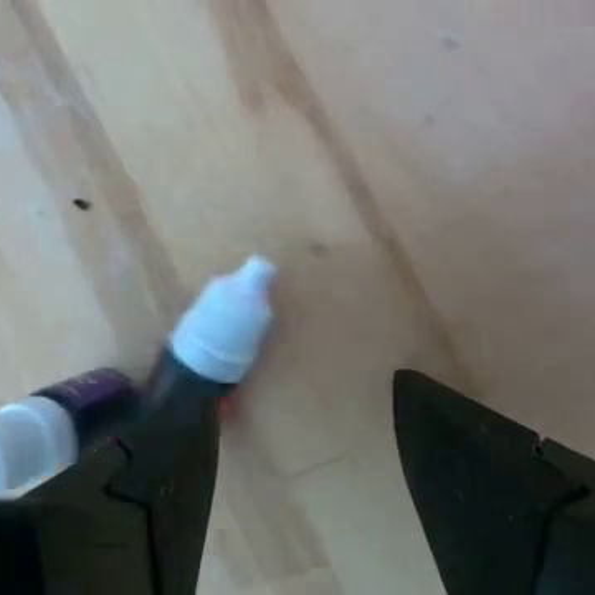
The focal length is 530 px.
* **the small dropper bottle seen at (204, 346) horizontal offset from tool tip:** 21 millimeters left
